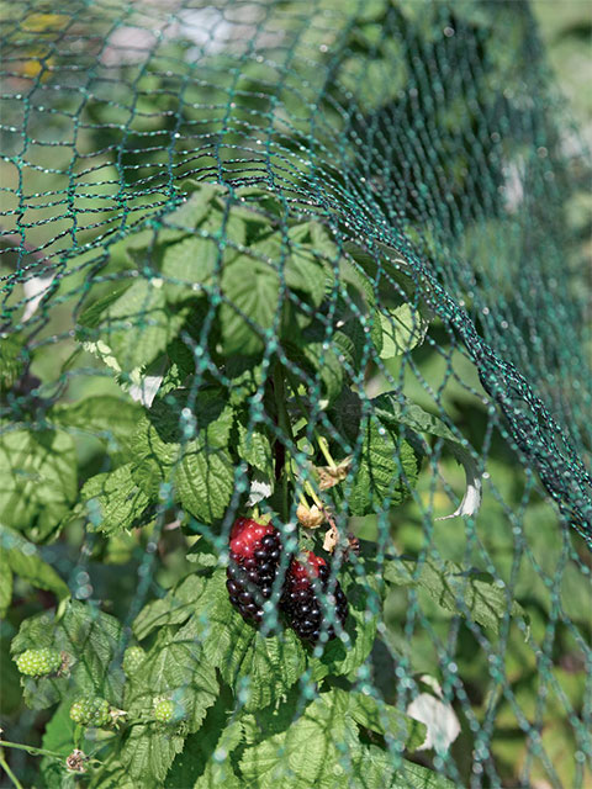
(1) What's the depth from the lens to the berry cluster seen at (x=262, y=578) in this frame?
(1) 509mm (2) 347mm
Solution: (2)
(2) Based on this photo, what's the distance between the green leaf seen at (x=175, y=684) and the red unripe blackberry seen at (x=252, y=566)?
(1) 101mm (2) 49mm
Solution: (2)
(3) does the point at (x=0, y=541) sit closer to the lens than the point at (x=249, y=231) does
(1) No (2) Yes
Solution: (1)
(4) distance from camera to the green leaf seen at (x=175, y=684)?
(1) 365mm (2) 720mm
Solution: (1)
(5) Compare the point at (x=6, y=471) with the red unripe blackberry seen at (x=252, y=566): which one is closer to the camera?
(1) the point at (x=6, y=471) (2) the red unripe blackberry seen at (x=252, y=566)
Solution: (2)
